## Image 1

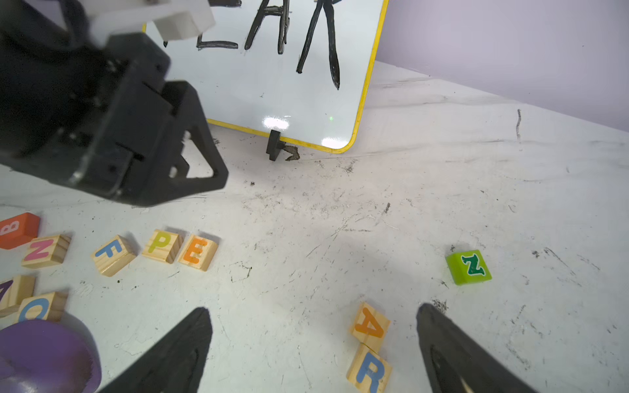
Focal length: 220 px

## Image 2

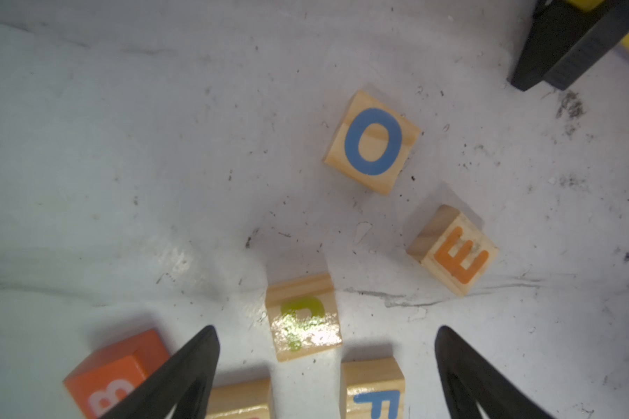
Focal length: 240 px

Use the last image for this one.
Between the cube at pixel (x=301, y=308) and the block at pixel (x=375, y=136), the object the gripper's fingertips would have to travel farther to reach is the block.
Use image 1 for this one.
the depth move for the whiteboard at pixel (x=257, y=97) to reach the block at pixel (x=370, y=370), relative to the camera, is closer
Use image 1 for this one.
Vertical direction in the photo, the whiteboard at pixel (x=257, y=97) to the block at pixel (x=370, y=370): down.
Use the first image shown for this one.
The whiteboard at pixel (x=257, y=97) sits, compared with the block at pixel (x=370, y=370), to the left in the photo.
